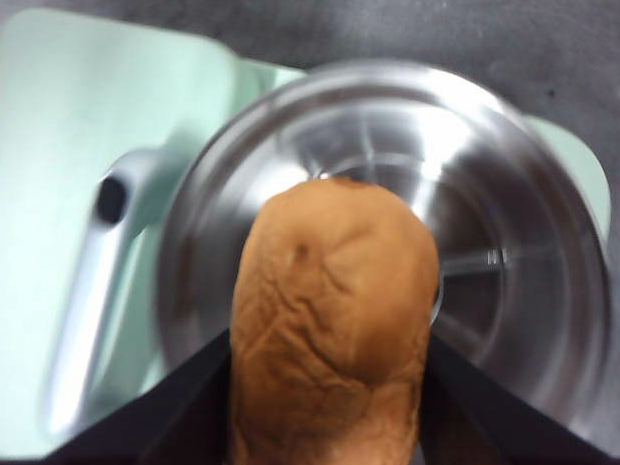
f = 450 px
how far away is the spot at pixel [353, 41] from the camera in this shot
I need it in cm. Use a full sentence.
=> In camera coordinates, the spot at pixel [353, 41] has a depth of 29.1 cm.
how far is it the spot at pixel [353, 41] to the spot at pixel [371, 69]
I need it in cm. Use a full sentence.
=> The spot at pixel [353, 41] and the spot at pixel [371, 69] sit about 16.9 cm from each other.
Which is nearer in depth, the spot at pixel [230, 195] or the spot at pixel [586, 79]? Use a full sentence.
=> Between the spot at pixel [230, 195] and the spot at pixel [586, 79], the one that comes first in depth is the spot at pixel [230, 195].
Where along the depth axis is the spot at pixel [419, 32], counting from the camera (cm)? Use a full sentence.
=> Looking through the camera, the spot at pixel [419, 32] is about 27.9 cm away.
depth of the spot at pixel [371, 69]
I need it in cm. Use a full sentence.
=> The distance between the camera and the spot at pixel [371, 69] comes out to 13.9 cm.
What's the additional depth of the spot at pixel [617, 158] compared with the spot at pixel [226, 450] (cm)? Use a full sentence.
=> Along the optical axis, the spot at pixel [617, 158] lies beyond the spot at pixel [226, 450] by 14.8 cm.
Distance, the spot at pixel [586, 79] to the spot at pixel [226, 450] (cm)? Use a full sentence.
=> A string stretched from the spot at pixel [586, 79] to the spot at pixel [226, 450] would measure 26.7 cm.
